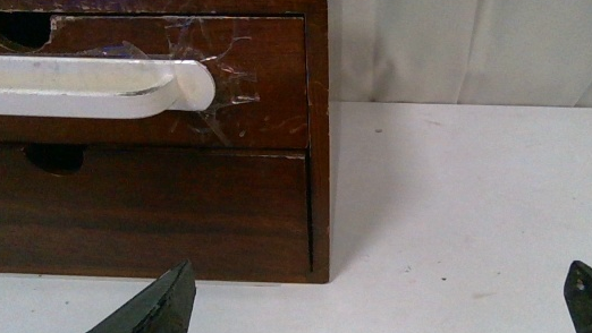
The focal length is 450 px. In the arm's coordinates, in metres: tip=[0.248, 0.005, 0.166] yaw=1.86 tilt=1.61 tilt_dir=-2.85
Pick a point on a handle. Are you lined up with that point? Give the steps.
Handle: at (36, 85)
Spot straight below the gripper: below the picture
Error right in the picture ≈ -0.174 m
Error up in the picture ≈ 0.162 m
Picture right, in the arm's axes = (cos(yaw), sin(yaw)) = (cos(1.86), sin(1.86)) = (-0.285, 0.958)
Picture up, in the arm's axes = (-sin(yaw), cos(yaw)) = (-0.958, -0.285)
Move = error right · picture right + error up · picture up = -0.174 · (-0.285, 0.958) + 0.162 · (-0.958, -0.285) = (-0.106, -0.213) m
Goal = tip + move = (0.248, 0.005) + (-0.106, -0.213) = (0.142, -0.208) m
Length of the move = √((-0.106)² + (-0.213)²) = 0.238 m
Lined up (within 0.02 m)? 0.238 ≥ 0.02, so no
